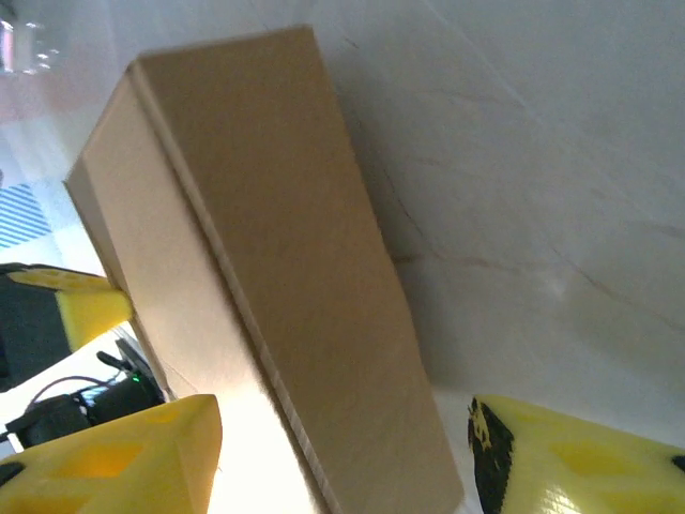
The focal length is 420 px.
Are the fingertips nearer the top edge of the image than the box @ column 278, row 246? No.
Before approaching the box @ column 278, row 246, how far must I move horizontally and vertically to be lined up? Left 1.5 centimeters, then up 3.3 centimeters.
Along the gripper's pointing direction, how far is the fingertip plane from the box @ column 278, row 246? ~1.7 centimeters.
